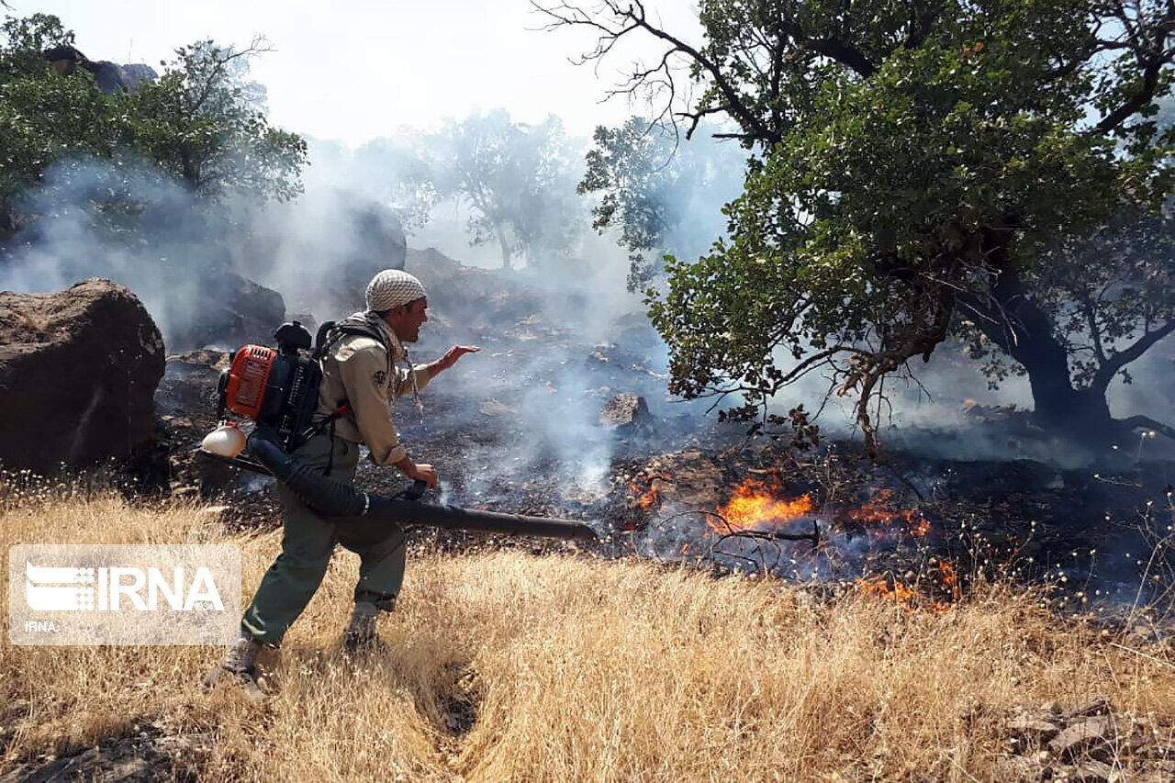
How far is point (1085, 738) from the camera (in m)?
2.38
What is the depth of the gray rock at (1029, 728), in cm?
251.4
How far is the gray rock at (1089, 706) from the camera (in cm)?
260.0
